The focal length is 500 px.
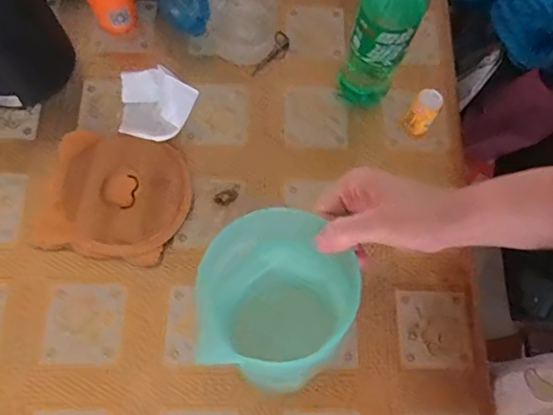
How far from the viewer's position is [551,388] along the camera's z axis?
1.470ft

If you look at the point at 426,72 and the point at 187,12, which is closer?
the point at 187,12

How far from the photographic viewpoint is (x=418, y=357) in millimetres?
531

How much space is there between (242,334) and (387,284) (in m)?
0.216

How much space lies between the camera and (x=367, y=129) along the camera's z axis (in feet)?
1.986

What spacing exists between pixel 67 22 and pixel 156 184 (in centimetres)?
26.1

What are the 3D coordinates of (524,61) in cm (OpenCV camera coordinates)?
(36.3, -21.5, 73.9)

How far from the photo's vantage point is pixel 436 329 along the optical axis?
540 millimetres

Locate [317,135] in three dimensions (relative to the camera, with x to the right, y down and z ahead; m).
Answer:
(0.049, -0.085, 0.600)

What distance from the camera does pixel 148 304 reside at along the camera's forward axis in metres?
0.528

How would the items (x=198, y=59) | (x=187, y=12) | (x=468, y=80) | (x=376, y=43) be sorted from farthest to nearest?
(x=468, y=80), (x=198, y=59), (x=187, y=12), (x=376, y=43)

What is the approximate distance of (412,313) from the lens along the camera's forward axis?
54.3cm

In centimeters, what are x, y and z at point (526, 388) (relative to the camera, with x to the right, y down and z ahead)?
(23.3, 17.0, 47.2)

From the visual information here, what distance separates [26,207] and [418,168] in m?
0.445

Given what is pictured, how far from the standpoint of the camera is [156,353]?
0.514 metres

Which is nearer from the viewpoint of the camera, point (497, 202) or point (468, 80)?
point (497, 202)

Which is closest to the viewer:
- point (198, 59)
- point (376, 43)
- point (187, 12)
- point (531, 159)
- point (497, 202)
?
point (497, 202)

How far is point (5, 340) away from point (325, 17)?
538 millimetres

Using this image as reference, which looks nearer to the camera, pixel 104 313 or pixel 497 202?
pixel 497 202

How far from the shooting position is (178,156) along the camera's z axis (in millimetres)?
564

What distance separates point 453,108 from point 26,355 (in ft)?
1.863

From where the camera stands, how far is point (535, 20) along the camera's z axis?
0.717 m

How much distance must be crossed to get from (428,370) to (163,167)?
14.12 inches
